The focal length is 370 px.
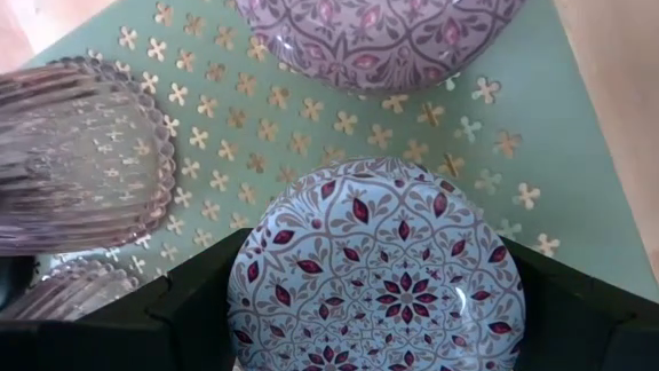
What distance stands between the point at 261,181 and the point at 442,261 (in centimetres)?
5.4

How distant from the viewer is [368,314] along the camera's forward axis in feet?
0.250

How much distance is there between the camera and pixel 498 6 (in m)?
0.060

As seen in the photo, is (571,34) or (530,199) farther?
(571,34)

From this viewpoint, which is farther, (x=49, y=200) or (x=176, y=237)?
(x=176, y=237)

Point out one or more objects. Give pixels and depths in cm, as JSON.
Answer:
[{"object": "green mat", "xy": [569, 178], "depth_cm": 8.7}, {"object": "blue patterned cup", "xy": [378, 279], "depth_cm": 7.4}]

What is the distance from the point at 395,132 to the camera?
0.094 m

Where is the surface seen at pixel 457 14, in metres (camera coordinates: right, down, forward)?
(0.021, -0.028, 0.060)

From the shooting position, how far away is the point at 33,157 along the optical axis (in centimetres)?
9.2

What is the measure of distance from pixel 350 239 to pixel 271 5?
1.78 inches

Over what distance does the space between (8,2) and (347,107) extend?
1.015ft

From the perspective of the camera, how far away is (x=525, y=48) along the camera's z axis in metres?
0.083

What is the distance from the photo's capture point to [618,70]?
19.3 cm

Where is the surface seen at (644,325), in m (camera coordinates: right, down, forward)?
(0.048, 0.022, 0.056)

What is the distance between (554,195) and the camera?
89mm

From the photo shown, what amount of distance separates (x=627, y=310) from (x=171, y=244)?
112mm

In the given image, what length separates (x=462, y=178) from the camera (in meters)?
0.093

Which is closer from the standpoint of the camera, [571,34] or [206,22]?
[206,22]
